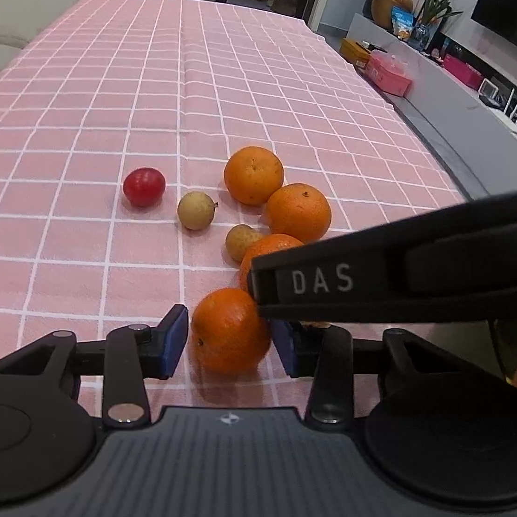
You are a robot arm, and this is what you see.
Operator: Does the red cherry tomato located at 144,185 span more than 2 centimeters in width? Return JSON.
Robot: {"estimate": true}
Operator: Tell me which way the red cherry tomato located at 144,185 should move sideways to be centred in the frame. Return JSON.
Robot: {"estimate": "right"}
